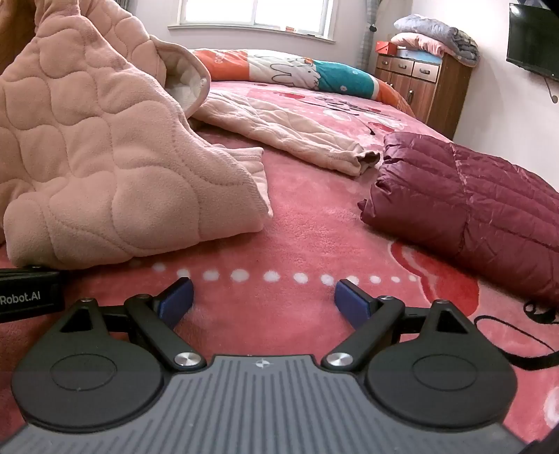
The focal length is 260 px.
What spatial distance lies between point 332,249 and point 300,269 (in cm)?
3.1

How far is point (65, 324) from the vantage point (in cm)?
6.1

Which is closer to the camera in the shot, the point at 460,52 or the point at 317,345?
the point at 317,345

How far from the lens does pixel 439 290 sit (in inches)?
6.05

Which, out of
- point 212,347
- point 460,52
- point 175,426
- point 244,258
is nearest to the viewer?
point 175,426

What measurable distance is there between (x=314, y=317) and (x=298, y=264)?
1.53 inches

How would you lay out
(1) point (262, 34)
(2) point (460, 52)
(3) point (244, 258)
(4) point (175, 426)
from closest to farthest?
(4) point (175, 426) < (3) point (244, 258) < (2) point (460, 52) < (1) point (262, 34)

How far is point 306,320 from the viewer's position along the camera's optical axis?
0.13m

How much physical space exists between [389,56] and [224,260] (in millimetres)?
2247

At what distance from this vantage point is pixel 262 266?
15.7cm

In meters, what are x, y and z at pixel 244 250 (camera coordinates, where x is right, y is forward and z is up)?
(-0.020, 0.165, -0.012)

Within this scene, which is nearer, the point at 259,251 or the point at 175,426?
the point at 175,426

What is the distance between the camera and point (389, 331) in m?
0.07

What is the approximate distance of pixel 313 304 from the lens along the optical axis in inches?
5.52

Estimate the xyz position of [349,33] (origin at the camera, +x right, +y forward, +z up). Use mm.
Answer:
(650, 1720, 1730)

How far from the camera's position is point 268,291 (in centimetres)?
14.4

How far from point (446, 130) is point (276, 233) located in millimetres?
1699

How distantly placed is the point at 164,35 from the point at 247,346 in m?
2.45

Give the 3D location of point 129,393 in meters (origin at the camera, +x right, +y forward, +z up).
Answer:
(-0.031, 0.041, -0.035)

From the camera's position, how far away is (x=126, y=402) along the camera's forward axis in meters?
0.04

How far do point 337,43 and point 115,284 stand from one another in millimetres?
2428

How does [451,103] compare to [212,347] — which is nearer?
[212,347]

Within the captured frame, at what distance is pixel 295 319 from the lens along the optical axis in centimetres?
13.2
